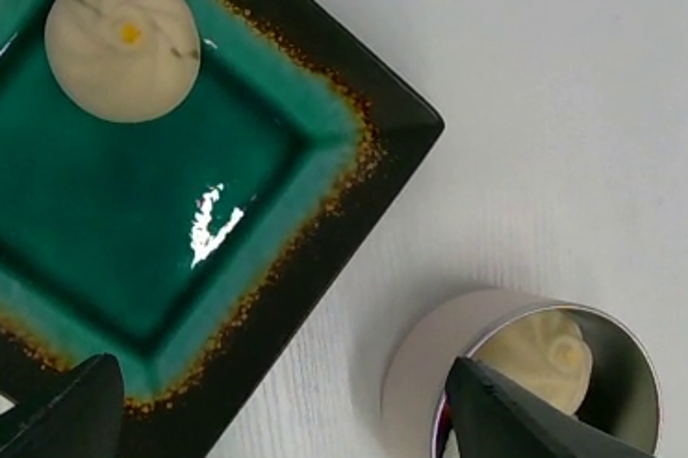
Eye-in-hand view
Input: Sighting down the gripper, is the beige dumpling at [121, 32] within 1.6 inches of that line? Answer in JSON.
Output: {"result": false}
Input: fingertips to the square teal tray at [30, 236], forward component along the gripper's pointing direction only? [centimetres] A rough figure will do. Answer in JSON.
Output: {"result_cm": 12}
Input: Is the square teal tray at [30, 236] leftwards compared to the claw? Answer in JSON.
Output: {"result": true}
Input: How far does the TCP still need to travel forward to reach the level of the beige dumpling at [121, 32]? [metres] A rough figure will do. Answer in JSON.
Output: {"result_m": 0.16}
